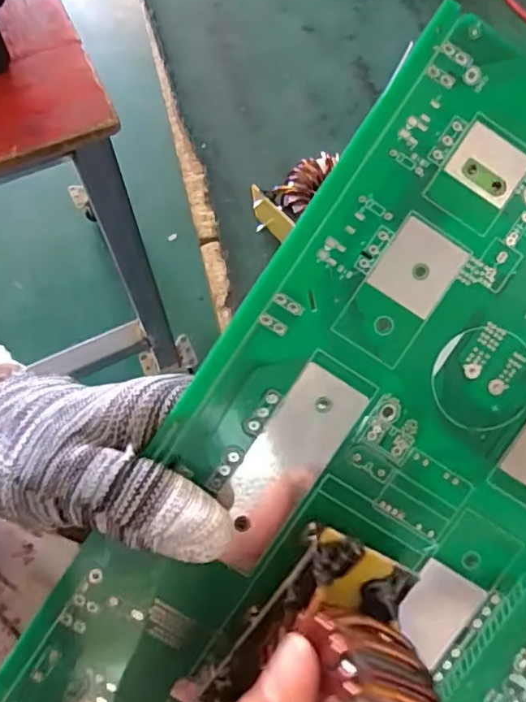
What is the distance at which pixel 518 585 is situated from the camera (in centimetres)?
21.6

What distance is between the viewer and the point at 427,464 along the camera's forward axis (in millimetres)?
202

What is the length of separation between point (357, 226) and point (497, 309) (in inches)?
2.14

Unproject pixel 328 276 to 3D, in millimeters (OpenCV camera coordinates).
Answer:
(22, -26, 183)

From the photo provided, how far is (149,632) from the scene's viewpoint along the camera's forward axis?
0.717 ft

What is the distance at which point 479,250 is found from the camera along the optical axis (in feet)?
0.60

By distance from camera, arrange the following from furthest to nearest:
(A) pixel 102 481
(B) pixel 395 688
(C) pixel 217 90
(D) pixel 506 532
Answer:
(C) pixel 217 90, (D) pixel 506 532, (A) pixel 102 481, (B) pixel 395 688

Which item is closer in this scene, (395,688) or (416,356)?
(395,688)

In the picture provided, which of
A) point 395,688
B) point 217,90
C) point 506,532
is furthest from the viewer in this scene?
point 217,90

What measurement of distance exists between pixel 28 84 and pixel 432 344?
0.41 m

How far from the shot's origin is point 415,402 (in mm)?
196

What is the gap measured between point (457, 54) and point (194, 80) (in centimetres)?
32.0

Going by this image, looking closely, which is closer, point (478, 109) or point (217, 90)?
point (478, 109)

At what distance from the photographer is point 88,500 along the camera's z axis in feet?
0.62

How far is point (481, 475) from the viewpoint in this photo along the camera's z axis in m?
0.20

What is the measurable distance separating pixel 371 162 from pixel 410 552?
133 mm

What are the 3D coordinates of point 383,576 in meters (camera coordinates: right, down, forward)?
(0.040, 0.070, 0.202)

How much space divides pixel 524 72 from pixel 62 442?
191 mm

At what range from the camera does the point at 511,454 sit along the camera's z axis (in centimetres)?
20.3

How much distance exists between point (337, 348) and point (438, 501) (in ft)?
0.21

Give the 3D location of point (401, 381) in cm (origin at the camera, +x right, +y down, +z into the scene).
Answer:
(4.6, 0.8, 19.3)

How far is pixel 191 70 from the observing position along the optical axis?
1.433 feet

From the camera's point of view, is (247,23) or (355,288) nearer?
(355,288)
